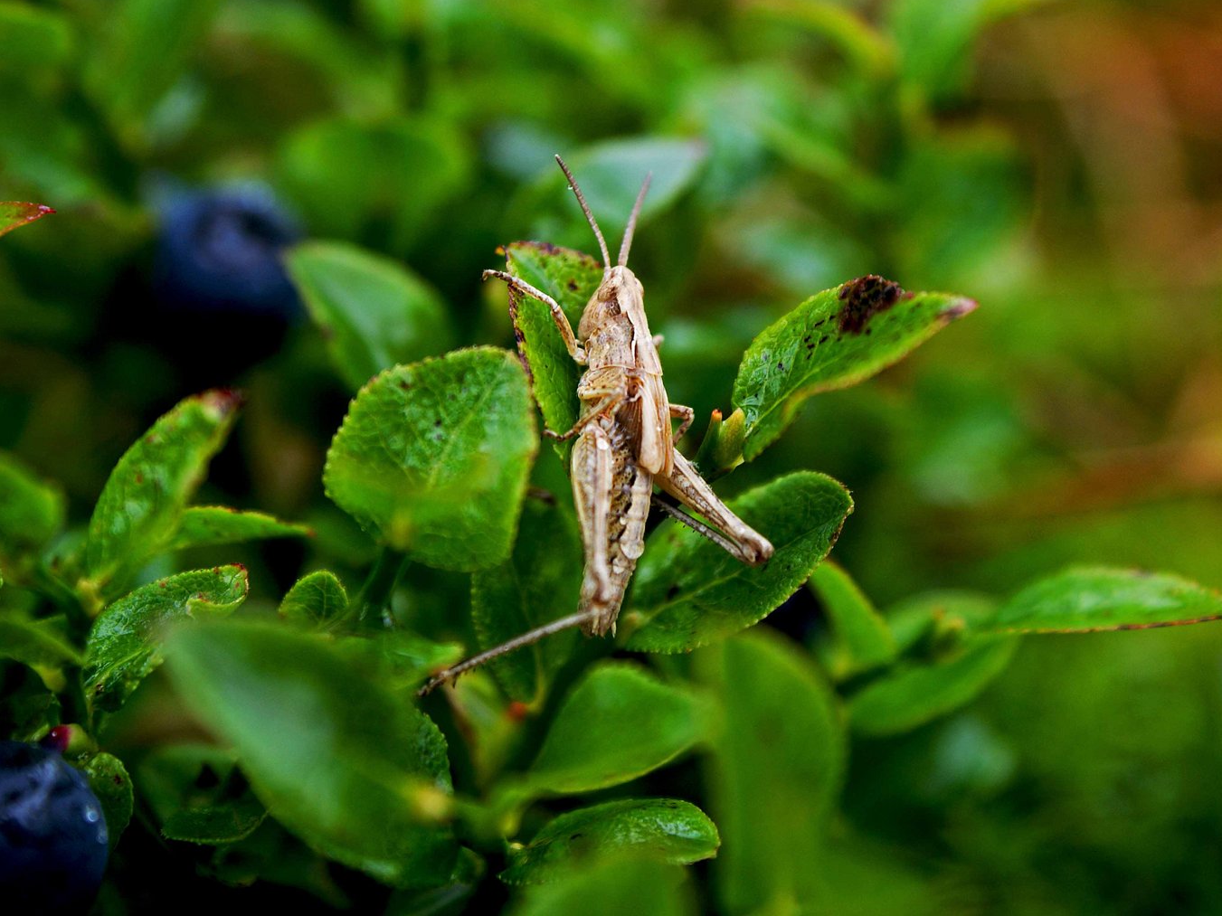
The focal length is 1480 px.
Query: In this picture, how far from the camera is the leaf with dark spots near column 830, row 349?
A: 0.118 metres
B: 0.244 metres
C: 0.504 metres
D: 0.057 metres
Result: D
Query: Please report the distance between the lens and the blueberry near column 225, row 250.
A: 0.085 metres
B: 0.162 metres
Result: A
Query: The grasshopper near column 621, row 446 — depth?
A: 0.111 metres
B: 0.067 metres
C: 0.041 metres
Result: B
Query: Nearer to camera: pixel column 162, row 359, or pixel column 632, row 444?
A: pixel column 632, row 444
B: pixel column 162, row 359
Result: A
